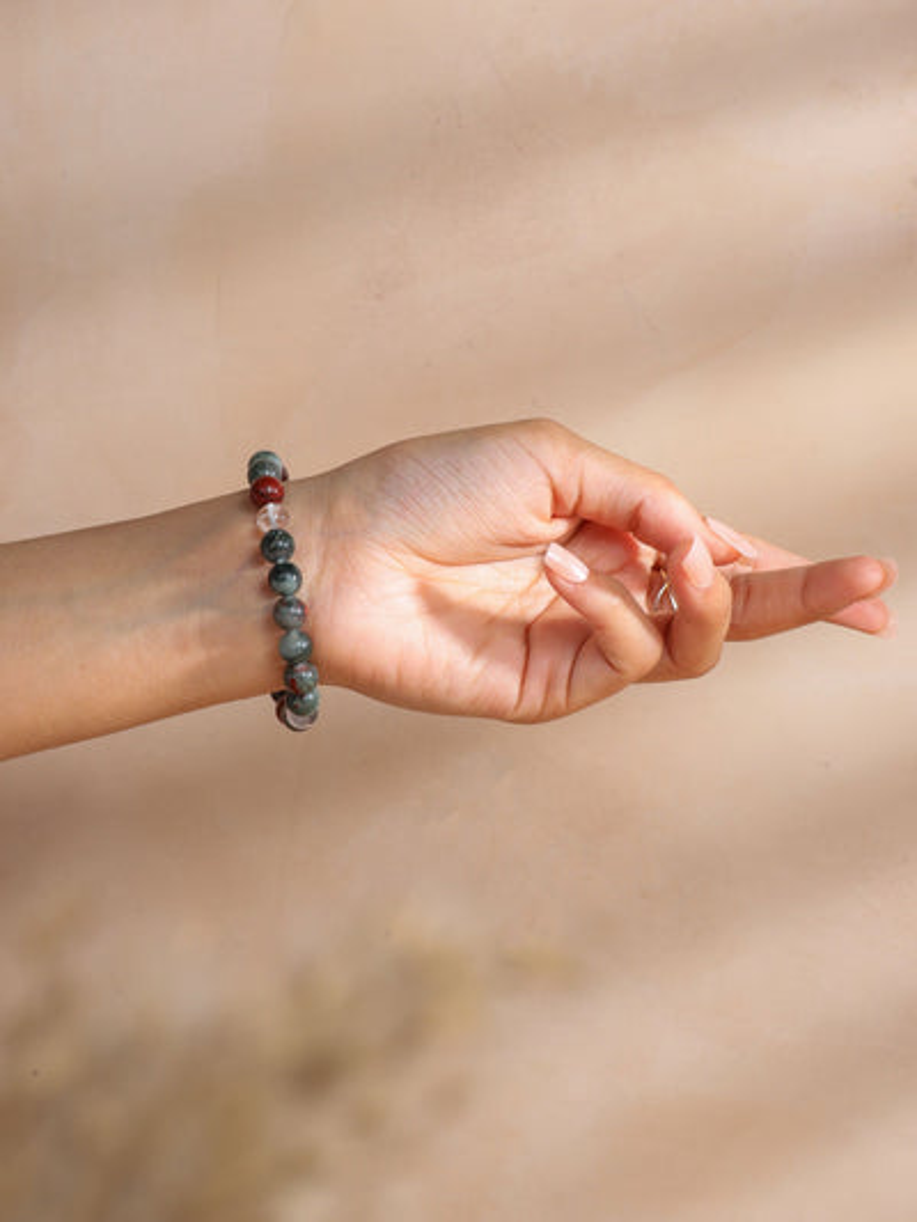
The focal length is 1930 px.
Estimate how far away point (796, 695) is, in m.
0.624
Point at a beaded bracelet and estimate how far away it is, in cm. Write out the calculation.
Pixel: (285, 585)
Endpoints: (262, 450), (303, 727)
Span in the image = √((303 - 262)² + (727 - 450)²) = 280 px
True span ≈ 7.3 cm
Depth = focal length · true span / span in the image = 1930 · 7.3 / 280 = 50.3 cm
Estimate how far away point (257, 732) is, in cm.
64.6
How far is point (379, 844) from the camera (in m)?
0.634
